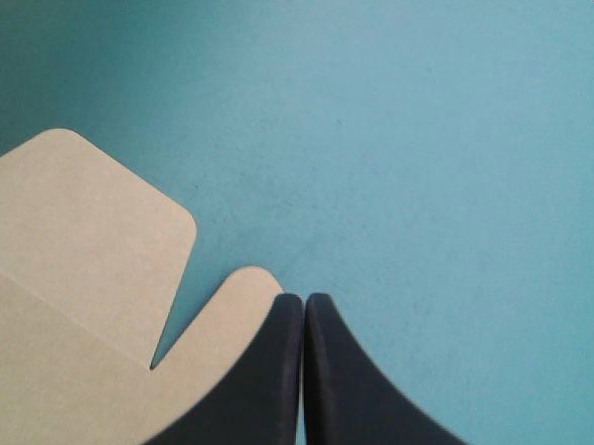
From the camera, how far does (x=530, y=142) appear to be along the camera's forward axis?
0.395 meters

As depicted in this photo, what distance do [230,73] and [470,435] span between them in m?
0.311

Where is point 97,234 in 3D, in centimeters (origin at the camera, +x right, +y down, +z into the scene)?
(-13.2, 0.7, 33.2)

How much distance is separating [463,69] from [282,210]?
0.184 metres

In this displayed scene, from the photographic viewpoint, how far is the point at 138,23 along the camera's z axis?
34.6 cm

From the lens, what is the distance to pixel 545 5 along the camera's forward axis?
408 mm

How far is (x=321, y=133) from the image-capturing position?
36.5cm

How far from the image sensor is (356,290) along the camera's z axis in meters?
0.360

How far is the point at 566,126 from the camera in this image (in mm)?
402

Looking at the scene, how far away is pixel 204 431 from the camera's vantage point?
67 mm

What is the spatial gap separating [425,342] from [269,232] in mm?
139

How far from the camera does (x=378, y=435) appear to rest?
6.7cm

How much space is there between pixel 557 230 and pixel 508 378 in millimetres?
120

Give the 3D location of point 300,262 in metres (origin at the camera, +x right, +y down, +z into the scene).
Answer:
(0.003, 0.028, 0.355)

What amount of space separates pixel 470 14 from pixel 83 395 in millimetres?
396

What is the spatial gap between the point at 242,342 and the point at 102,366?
9.0cm

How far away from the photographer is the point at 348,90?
0.371m

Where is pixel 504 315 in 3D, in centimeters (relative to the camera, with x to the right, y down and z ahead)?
(15.5, 6.9, 37.8)
